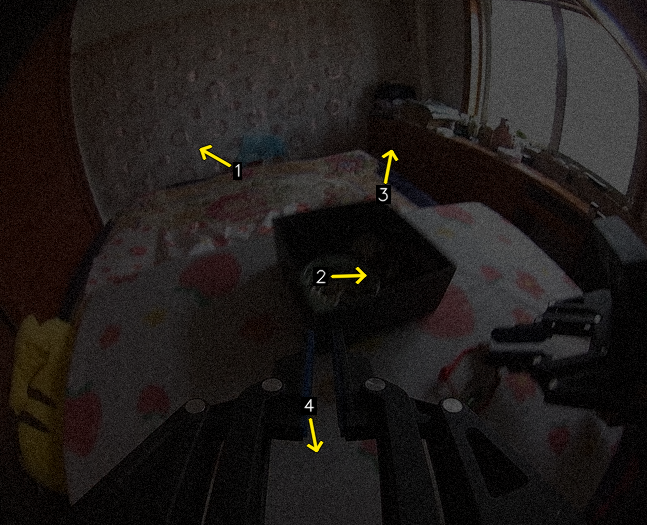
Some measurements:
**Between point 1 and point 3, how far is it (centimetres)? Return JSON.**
{"value_cm": 152.2}

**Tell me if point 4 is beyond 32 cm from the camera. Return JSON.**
{"value": false}

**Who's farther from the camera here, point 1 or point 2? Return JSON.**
{"value": "point 1"}

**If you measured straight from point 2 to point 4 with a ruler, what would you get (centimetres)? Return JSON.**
{"value_cm": 15.7}

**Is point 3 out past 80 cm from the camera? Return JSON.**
{"value": true}

